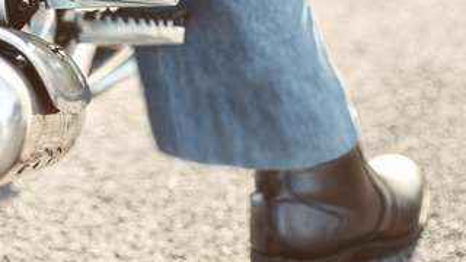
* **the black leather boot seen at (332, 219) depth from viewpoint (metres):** 1.94
